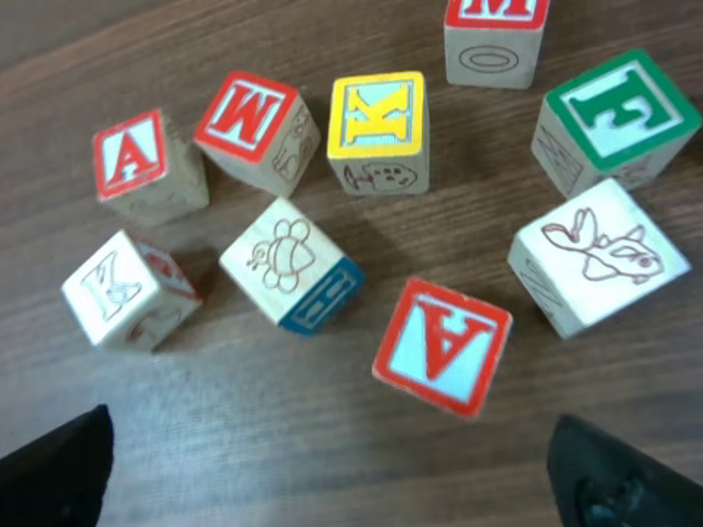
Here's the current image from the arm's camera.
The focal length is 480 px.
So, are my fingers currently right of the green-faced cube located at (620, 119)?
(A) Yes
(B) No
(B) No
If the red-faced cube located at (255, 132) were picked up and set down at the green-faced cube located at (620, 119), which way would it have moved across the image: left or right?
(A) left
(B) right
(B) right
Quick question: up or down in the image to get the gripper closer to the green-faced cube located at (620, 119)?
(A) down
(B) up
(B) up
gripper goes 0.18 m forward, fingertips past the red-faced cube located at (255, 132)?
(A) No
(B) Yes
(B) Yes
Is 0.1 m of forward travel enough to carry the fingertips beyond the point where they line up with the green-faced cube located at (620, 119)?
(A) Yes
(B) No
(A) Yes
